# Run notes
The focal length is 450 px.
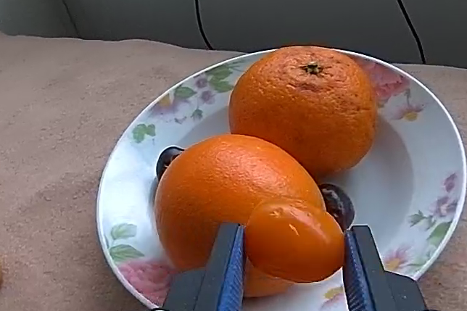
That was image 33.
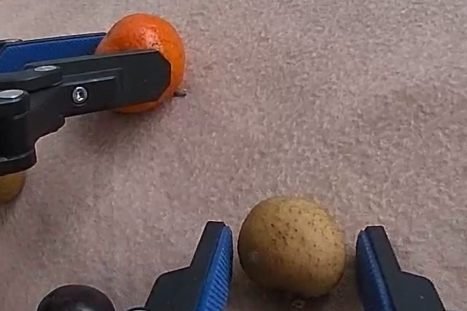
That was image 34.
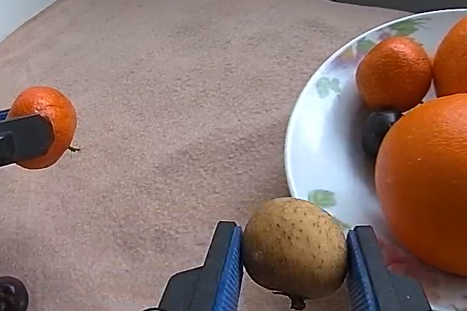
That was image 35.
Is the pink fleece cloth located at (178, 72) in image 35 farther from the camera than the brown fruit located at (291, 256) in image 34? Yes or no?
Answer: Yes
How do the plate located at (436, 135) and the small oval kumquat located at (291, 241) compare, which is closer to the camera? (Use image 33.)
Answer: The small oval kumquat
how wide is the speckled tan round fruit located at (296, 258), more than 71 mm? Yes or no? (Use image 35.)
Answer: No
